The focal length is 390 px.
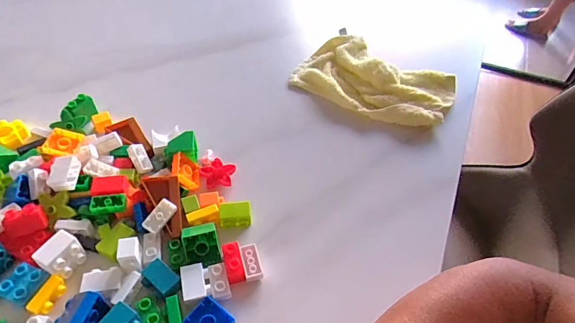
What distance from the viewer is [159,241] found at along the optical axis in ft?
1.230

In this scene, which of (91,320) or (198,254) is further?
(198,254)

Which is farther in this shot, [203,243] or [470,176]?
[470,176]

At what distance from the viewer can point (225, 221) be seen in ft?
1.293

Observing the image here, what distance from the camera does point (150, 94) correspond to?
1.904 ft

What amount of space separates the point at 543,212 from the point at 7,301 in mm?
728

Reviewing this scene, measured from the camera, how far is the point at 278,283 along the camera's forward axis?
36.5cm

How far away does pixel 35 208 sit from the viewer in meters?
0.369

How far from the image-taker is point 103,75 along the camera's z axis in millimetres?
603

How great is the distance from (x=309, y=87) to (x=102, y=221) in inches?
12.46

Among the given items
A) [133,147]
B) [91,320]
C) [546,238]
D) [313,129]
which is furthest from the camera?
[546,238]

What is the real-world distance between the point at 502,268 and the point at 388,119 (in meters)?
0.253

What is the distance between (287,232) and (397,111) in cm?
22.6

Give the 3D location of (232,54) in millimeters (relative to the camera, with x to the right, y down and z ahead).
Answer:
(-87, -170, 624)

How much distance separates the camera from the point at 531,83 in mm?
1930

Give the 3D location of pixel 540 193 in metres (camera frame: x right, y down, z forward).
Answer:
(0.400, 0.051, 0.624)

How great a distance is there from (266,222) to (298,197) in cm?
5.0

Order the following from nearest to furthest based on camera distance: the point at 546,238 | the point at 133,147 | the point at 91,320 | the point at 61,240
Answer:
the point at 91,320
the point at 61,240
the point at 133,147
the point at 546,238

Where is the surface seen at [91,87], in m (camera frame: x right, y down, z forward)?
(-0.290, -0.109, 0.582)

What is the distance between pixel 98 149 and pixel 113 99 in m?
0.156

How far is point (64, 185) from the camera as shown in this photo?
1.276 ft

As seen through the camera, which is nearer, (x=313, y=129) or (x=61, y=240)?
(x=61, y=240)

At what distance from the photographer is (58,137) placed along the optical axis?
440mm
